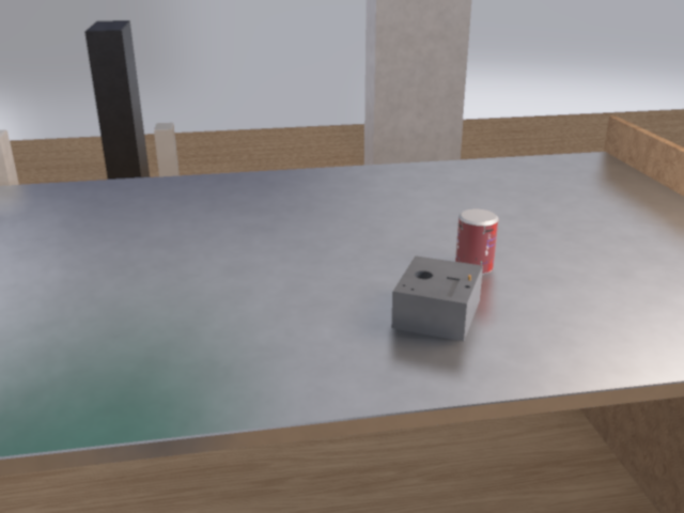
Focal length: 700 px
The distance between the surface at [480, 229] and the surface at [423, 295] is 0.240 m.
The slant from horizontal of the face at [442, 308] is 90 deg.
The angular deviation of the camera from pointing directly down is 65 deg.
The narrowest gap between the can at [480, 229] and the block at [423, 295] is 0.092 m.
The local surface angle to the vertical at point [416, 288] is 90 deg.
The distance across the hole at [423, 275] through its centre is 0.032 m.
